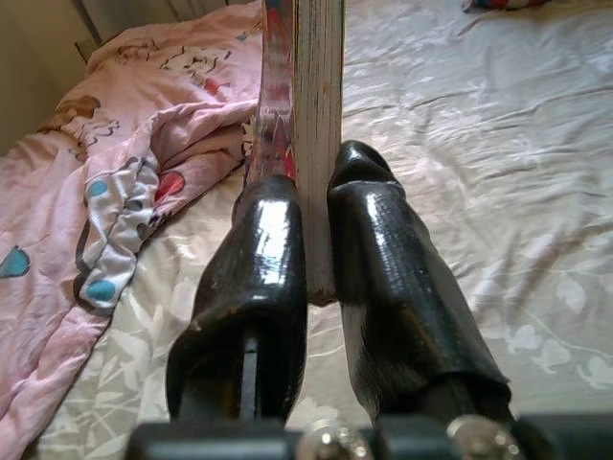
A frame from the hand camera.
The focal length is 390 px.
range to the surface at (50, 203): 477mm
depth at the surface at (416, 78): 666mm
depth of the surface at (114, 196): 453mm
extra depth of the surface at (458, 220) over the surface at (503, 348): 108mm
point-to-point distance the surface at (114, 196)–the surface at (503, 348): 434mm
